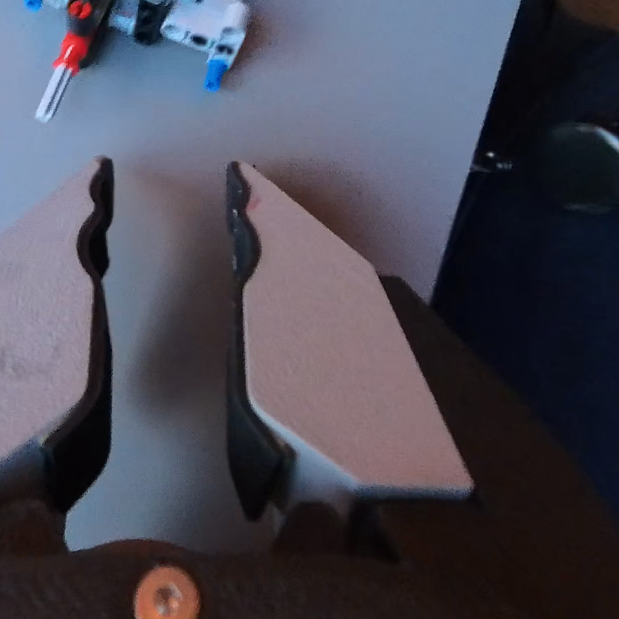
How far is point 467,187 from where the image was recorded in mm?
246

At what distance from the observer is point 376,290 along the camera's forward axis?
97 millimetres

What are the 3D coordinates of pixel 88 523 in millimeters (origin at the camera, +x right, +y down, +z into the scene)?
(-57, 53, 141)

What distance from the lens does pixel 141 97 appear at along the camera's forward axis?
0.511 feet

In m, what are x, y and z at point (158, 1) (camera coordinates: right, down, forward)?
(-0.042, -0.088, 0.140)

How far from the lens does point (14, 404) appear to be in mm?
68

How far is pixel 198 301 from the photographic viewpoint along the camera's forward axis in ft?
0.515

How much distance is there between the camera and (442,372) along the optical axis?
0.086 meters

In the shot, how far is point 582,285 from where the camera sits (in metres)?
0.231

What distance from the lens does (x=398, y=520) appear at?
6.9cm

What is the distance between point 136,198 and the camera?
6.02 inches
